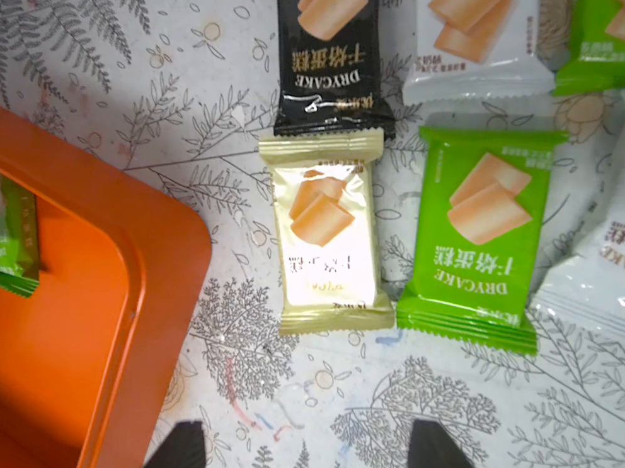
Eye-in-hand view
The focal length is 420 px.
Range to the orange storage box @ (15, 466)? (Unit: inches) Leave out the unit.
10.1

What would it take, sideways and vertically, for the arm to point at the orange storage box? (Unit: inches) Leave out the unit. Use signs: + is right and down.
(-7.0, +6.3)

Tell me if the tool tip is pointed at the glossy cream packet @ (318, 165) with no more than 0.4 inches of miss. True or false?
false

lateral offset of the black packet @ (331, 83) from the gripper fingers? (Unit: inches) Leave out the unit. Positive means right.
+0.3

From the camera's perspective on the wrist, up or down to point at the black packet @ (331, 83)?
up

